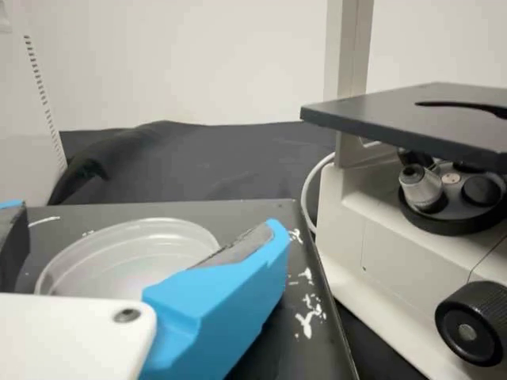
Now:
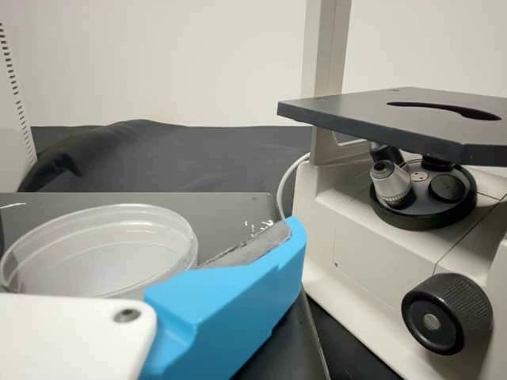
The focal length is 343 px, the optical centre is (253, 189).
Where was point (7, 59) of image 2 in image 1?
[36, 71]
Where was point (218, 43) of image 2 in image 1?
[237, 40]
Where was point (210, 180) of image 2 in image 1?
[233, 181]
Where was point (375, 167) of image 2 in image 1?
[405, 172]
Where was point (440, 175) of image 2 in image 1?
[473, 177]
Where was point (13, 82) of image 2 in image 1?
[41, 92]
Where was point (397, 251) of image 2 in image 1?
[429, 257]
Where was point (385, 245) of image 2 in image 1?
[416, 250]
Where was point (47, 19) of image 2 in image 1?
[71, 26]
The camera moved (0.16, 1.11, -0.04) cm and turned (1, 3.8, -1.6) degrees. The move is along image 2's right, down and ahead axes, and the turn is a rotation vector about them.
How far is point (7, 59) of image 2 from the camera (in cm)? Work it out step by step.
Match in image 1: (36, 71)
Lens distortion: small
Without the rotation = (36, 71) rotated by (-1, -3.8, 1.6) degrees = (8, 66)
Shift in y = 66 - 59 = 7 px, too small to triangulate
Depth by eye ≈ 57.3 cm
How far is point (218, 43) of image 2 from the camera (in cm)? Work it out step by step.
Match in image 1: (237, 40)
Lens distortion: small
Without the rotation = (237, 40) rotated by (-1, -3.8, 1.6) degrees = (218, 46)
Shift in y = 46 - 43 = 3 px, too small to triangulate
Depth by eye ≈ 117.1 cm
